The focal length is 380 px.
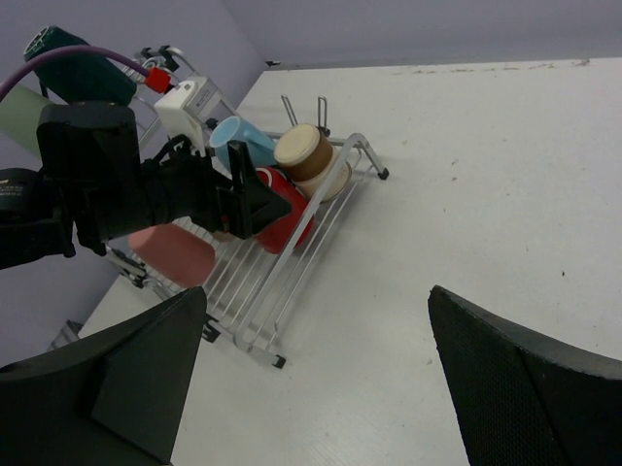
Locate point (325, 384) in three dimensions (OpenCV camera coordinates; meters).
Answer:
(0.007, 0.168, 0.438)

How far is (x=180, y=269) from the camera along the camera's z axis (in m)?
0.53

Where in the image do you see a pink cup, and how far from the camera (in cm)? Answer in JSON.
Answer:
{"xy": [170, 252], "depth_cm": 51.3}

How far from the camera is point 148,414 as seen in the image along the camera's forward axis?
0.10 m

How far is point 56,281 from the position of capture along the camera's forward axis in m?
0.74

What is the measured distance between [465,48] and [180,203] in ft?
1.65

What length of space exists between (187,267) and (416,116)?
0.40 meters

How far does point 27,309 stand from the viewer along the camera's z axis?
2.347ft

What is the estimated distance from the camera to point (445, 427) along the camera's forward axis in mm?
357

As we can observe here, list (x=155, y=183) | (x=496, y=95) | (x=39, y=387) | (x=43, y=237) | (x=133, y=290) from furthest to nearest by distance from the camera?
1. (x=133, y=290)
2. (x=496, y=95)
3. (x=155, y=183)
4. (x=43, y=237)
5. (x=39, y=387)

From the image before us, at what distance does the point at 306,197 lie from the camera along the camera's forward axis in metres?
0.51

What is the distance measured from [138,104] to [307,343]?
600mm

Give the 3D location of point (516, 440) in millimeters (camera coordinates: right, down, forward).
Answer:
(46, 47, 88)

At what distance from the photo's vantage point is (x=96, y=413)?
79 mm

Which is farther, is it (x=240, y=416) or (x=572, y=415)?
(x=240, y=416)

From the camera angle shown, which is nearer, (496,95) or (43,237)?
(43,237)

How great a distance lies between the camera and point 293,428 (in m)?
0.43

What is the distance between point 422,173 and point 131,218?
0.36m
